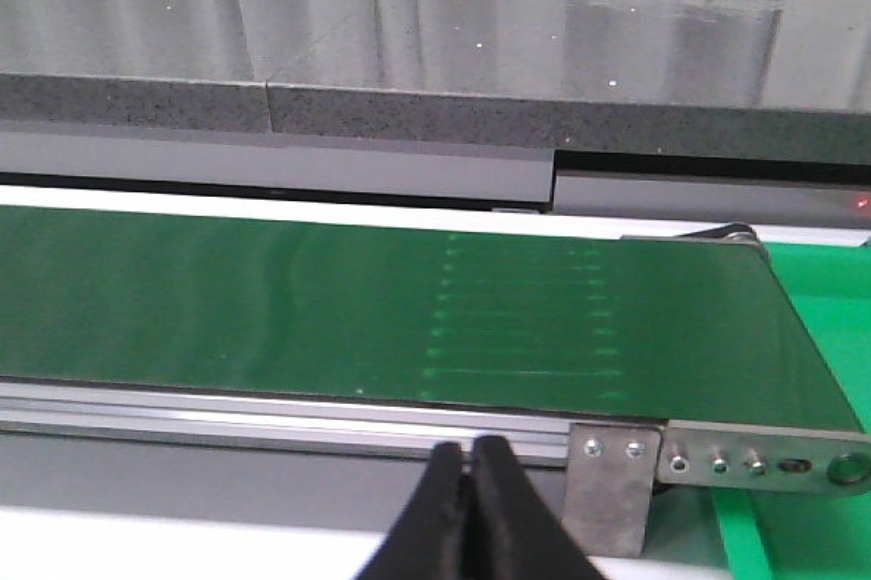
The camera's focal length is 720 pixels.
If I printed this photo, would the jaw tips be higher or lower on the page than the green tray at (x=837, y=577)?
higher
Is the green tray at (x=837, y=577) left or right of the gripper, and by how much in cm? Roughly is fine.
15 cm to the right
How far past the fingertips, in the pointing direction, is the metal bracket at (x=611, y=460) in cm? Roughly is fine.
14 cm
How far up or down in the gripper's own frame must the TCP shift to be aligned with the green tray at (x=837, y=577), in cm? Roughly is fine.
14 cm down
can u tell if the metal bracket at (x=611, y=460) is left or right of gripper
right
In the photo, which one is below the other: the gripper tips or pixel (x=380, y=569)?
pixel (x=380, y=569)
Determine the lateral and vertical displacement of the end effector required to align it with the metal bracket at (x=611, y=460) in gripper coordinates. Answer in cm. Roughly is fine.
5 cm to the right; 8 cm down
